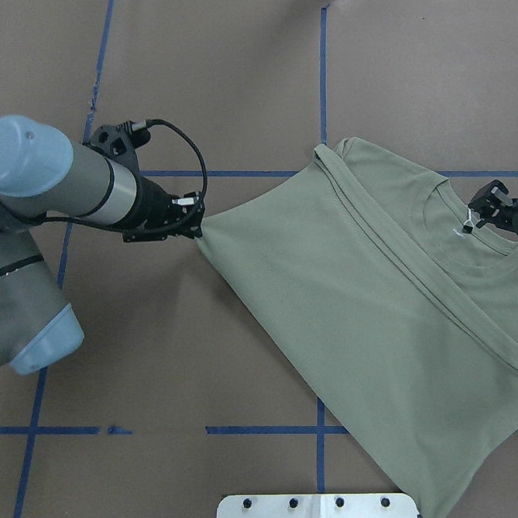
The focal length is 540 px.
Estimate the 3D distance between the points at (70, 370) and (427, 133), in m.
0.668
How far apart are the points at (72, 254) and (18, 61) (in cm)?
39.8
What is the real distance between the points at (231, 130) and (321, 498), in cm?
59.2
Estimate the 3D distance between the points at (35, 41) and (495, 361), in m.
0.969
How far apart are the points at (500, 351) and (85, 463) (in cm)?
59.9
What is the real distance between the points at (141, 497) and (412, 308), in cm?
45.5
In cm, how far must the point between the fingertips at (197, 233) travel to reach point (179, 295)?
10.1
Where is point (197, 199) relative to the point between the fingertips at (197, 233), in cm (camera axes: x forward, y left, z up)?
-9.5, -2.3, 4.4
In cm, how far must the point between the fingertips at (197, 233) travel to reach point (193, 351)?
17.4
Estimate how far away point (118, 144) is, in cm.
66.5
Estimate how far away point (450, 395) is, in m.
0.765
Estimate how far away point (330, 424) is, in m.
0.761
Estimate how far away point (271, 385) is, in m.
0.782
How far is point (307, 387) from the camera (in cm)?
77.6
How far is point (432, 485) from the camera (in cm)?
71.2
